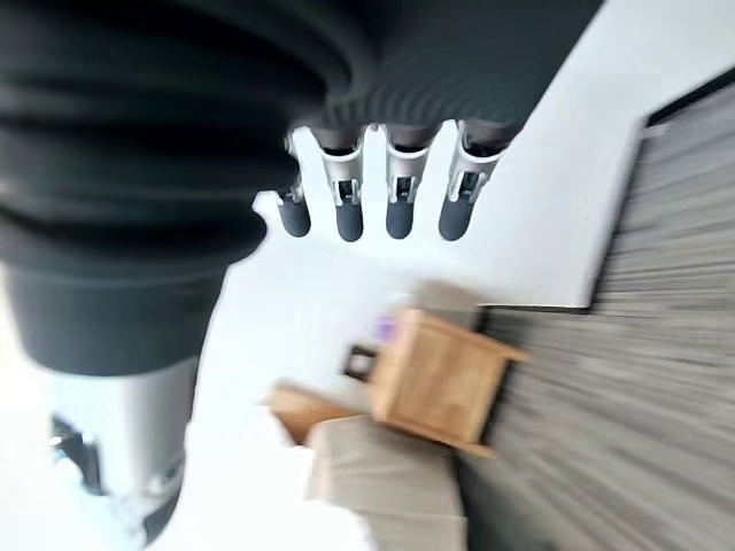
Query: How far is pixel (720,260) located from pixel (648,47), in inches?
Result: 22.3 in
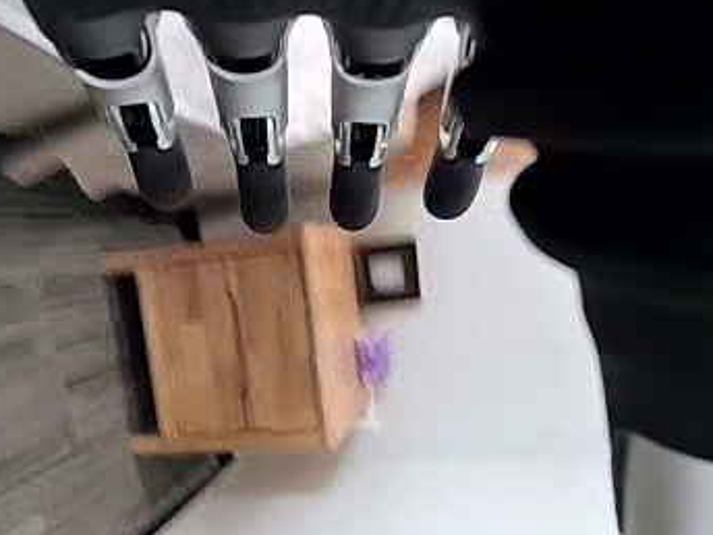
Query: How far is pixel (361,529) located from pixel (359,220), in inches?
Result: 40.9 in
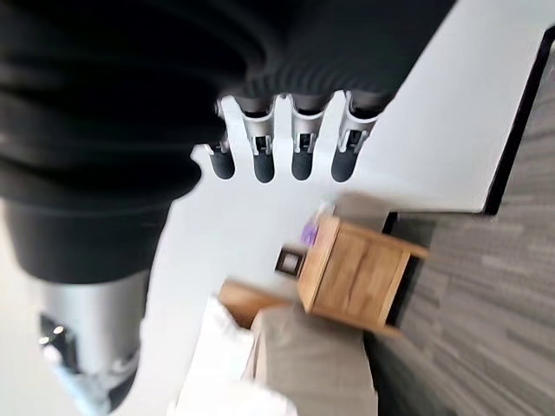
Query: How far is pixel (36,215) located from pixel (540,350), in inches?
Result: 37.1 in
